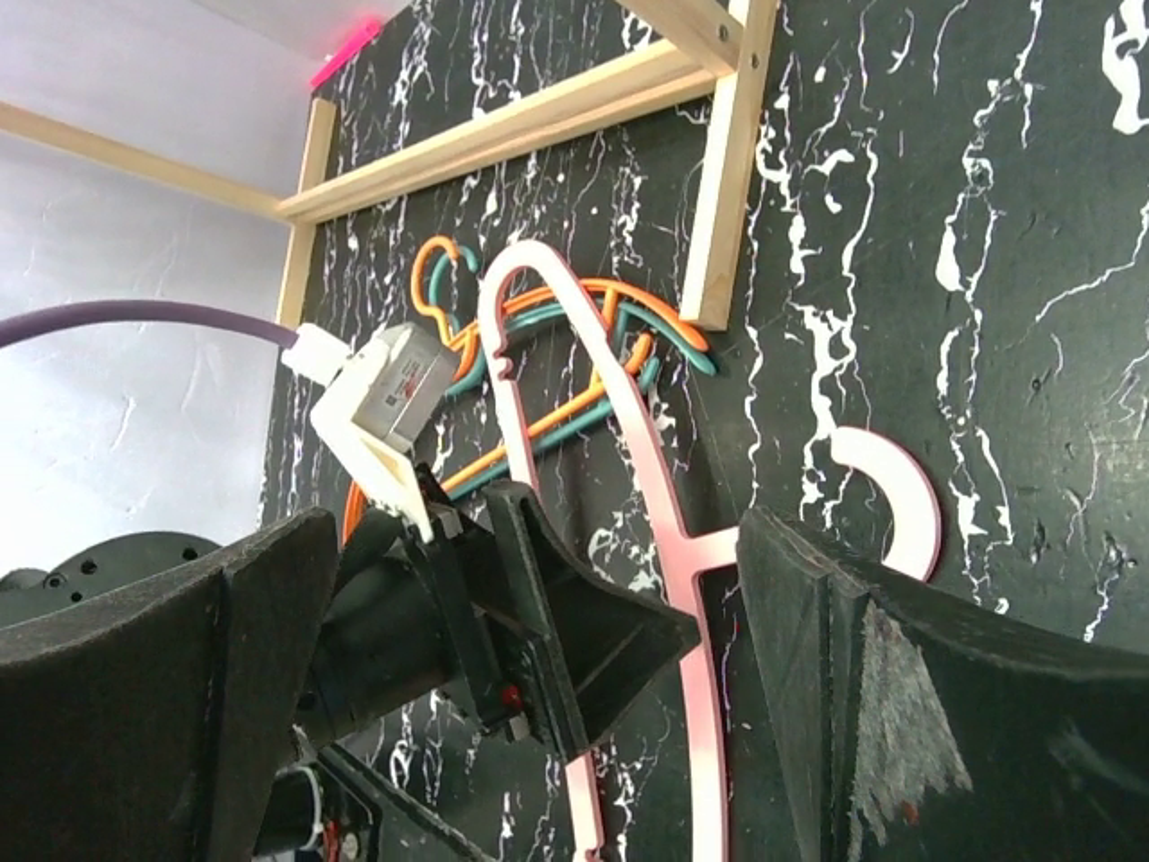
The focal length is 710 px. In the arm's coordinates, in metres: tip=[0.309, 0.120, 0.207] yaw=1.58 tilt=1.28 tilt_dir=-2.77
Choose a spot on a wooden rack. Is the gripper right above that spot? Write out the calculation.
Wooden rack: pixel (711, 49)
Where the gripper would land: (909, 555)
Gap right in the picture ≈ -0.048 m
Gap up in the picture ≈ 0.237 m
Picture right, in the arm's axes = (cos(yaw), sin(yaw)) = (cos(1.58), sin(1.58)) = (-0.009, 1.000)
Picture up, in the arm's axes = (-sin(yaw), cos(yaw)) = (-1.000, -0.009)
Move = gap right × picture right + gap up × picture up = -0.048 × (-0.009, 1.000) + 0.237 × (-1.000, -0.009) = (-0.237, -0.050) m
Target = tip + move = (0.309, 0.120) + (-0.237, -0.050) = (0.072, 0.070) m
Distance to move = √((-0.237)² + (-0.050)²) = 0.242 m
Lined up (within 0.02 m)? 0.242 ≥ 0.02, so no
